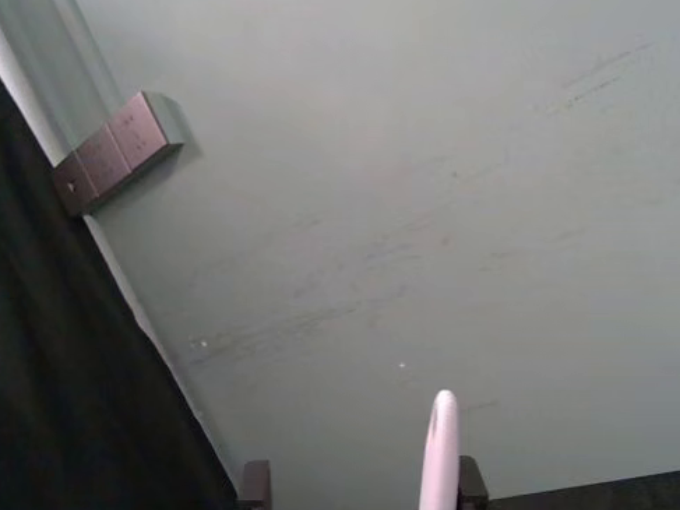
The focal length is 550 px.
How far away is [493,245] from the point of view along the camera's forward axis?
70.0 cm

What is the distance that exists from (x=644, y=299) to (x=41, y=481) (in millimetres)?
906

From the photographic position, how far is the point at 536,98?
0.64m

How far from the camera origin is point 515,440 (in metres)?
0.75

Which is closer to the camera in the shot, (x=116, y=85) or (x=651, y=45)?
(x=651, y=45)

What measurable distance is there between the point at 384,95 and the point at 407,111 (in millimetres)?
36

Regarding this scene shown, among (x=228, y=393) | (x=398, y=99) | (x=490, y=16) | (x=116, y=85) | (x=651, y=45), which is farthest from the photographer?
(x=228, y=393)

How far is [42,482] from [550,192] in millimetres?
864

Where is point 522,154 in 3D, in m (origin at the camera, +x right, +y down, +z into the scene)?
(0.217, -0.119, 0.663)

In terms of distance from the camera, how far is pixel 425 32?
2.220 feet

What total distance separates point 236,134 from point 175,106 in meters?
0.12

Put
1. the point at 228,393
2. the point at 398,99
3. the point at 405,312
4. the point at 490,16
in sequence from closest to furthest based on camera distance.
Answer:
the point at 490,16, the point at 398,99, the point at 405,312, the point at 228,393

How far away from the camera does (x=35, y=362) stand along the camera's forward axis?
2.862 ft

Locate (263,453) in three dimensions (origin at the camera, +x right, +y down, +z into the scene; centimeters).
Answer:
(-13.4, 34.6, 94.0)

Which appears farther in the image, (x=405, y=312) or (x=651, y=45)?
(x=405, y=312)

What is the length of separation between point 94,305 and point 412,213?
1.878 feet

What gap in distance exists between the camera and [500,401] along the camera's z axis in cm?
74.3

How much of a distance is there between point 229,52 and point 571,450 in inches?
28.23

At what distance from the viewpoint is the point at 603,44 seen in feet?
1.99

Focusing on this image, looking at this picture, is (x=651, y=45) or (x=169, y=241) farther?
(x=169, y=241)

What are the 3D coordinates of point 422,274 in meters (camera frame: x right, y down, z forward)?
(0.111, 0.027, 0.747)

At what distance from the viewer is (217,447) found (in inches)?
38.66

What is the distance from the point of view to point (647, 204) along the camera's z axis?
0.62m
